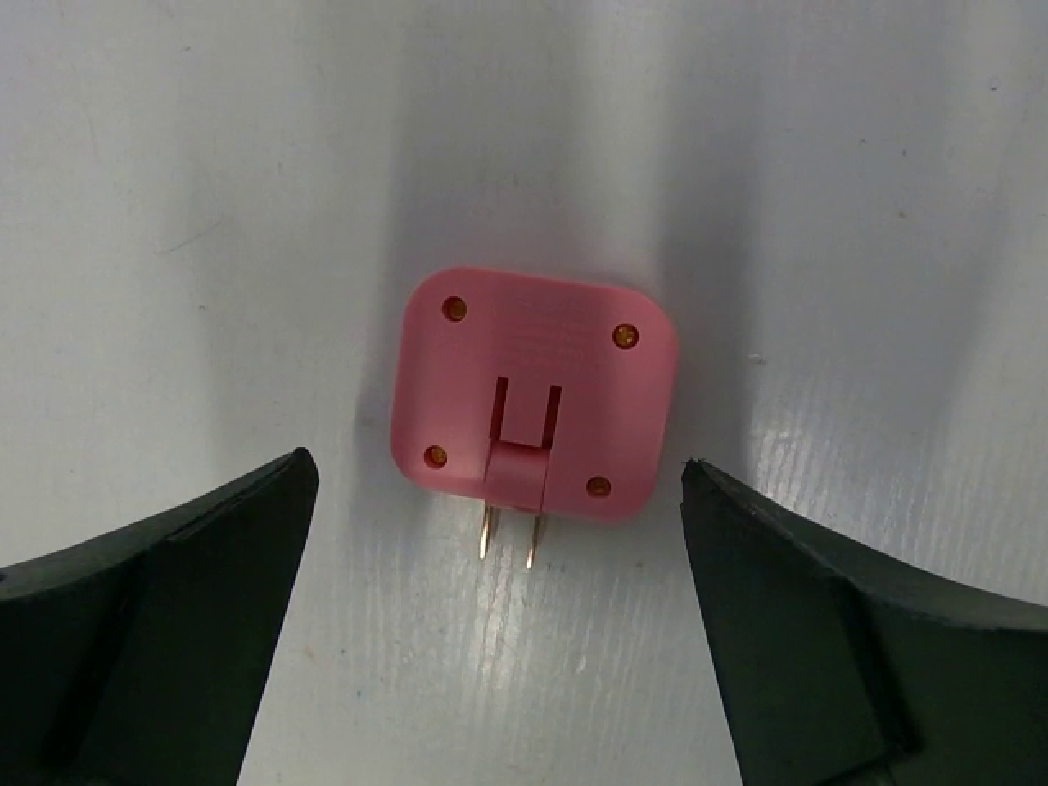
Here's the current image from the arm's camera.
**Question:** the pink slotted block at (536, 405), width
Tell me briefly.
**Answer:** Just about 6.4 centimeters.

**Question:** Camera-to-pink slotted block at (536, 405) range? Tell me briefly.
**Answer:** Roughly 14.9 centimeters from the viewpoint.

